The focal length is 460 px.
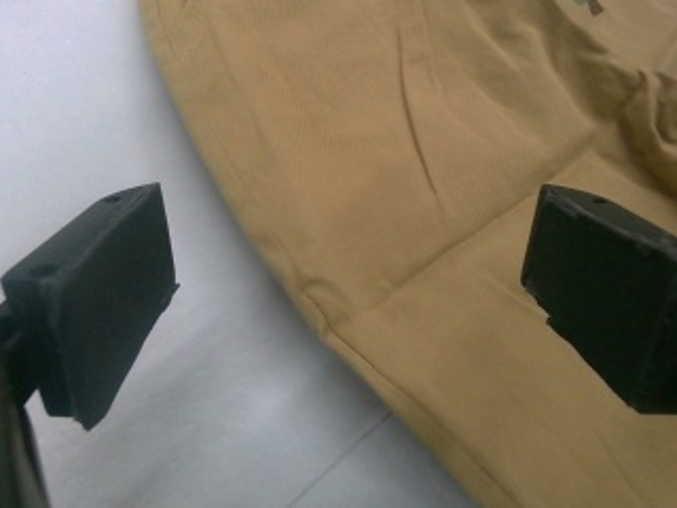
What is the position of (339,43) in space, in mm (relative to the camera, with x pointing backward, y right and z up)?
(-195, 0, 89)

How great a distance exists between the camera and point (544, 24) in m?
0.192

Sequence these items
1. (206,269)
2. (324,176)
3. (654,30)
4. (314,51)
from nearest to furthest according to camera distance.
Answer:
(206,269) → (324,176) → (314,51) → (654,30)

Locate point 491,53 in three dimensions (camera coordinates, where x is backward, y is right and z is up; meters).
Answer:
(-0.193, 0.063, 0.083)

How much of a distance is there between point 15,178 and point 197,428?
0.102 metres

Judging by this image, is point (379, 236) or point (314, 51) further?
point (314, 51)

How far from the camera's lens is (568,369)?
0.156m

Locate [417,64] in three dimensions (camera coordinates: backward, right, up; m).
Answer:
(-0.197, 0.034, 0.081)

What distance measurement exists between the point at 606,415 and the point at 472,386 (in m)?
0.046

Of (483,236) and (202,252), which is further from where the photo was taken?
(483,236)

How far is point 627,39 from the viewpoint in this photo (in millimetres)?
223

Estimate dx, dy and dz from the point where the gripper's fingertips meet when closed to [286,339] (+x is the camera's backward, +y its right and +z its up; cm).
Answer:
(-3.5, -1.6, -3.1)

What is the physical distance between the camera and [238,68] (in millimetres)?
179

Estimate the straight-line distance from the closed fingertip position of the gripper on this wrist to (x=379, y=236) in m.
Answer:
0.056

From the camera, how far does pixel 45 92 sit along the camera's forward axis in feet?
0.528

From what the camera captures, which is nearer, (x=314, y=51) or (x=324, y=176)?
(x=324, y=176)

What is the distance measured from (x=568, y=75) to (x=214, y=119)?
0.466 ft

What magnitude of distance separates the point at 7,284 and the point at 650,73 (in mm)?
215

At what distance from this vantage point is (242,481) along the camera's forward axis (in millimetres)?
125

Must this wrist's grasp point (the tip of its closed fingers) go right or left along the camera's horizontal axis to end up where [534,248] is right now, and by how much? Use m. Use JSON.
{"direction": "right", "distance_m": 0.042}

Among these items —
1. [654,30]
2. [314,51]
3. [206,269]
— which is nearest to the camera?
[206,269]

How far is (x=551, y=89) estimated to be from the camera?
0.187 metres

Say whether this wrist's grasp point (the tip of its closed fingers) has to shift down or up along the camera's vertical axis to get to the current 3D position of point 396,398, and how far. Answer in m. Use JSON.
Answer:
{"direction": "down", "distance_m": 0.047}

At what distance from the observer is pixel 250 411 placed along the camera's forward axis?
0.436 ft

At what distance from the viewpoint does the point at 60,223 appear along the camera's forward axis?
143 millimetres

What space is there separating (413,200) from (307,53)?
0.077 meters

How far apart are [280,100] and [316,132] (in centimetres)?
2.0
